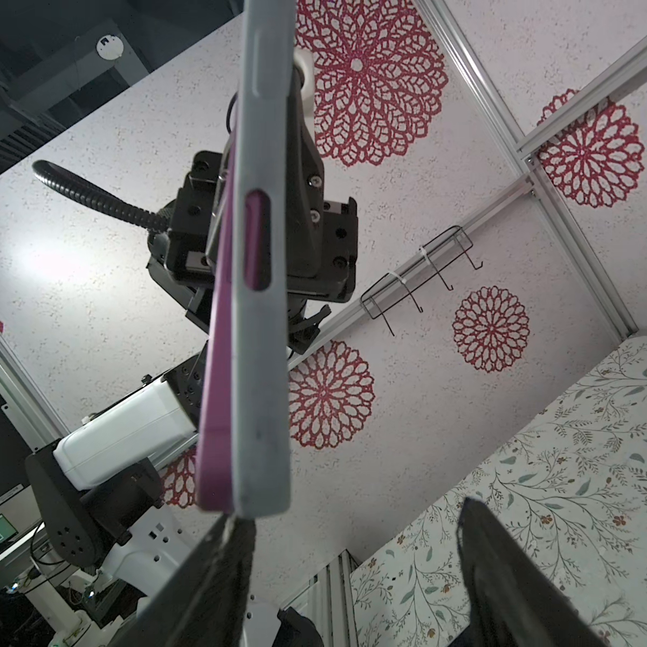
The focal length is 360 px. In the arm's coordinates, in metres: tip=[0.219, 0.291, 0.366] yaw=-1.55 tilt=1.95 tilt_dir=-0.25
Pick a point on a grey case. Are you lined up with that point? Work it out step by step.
Grey case: at (261, 336)
Spot straight below the gripper: below the image
Gap right in the image ≈ 0.011 m
Gap up in the image ≈ -0.024 m (as if seen from straight overhead; perspective puts the point's pixel above the landing spot)
Image right, in the arm's axes = (cos(yaw), sin(yaw)) = (cos(-1.55), sin(-1.55)) = (0.021, -1.000)
Image up, in the arm's axes = (-sin(yaw), cos(yaw)) = (1.000, 0.021)
Move = gap right × image right + gap up × image up = 0.011 × (0.021, -1.000) + (-0.024) × (1.000, 0.021) = (-0.024, -0.012) m
New position = tip + move = (0.219, 0.291) + (-0.024, -0.012) = (0.195, 0.279) m
Length of the move = √((-0.024)² + (-0.012)²) = 0.027 m
Lined up (within 0.02 m)? 0.027 ≥ 0.02, so no
